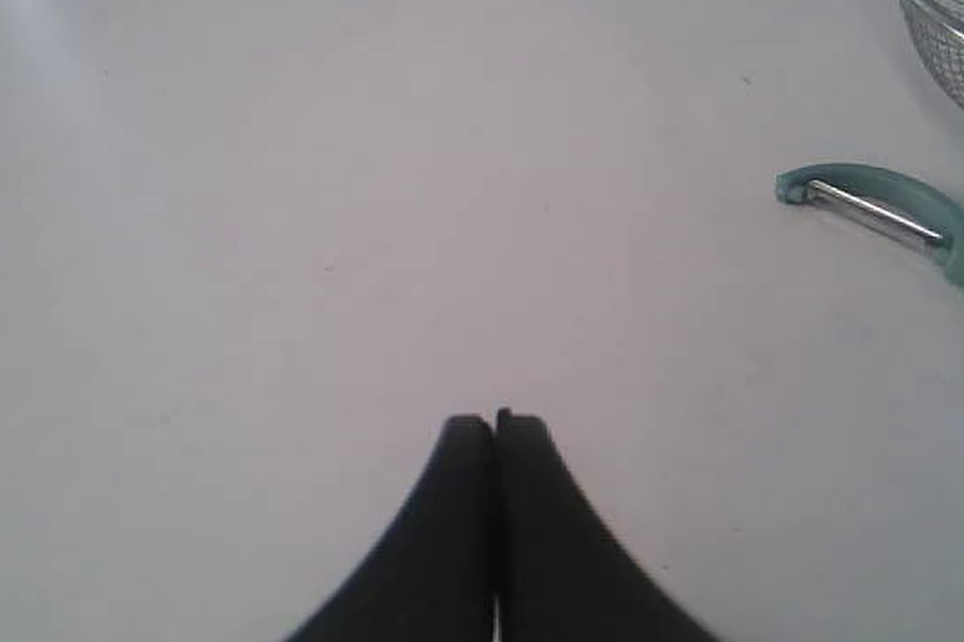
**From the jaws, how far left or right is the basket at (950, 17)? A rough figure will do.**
right: 162 mm

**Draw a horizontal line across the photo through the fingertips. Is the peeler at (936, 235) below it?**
no

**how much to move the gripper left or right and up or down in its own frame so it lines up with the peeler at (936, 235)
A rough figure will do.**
right: 159 mm; down: 37 mm

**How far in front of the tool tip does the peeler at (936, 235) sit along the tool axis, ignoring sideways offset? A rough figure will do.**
197 mm

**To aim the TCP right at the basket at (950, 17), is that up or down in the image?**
up

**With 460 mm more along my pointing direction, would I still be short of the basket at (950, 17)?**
no

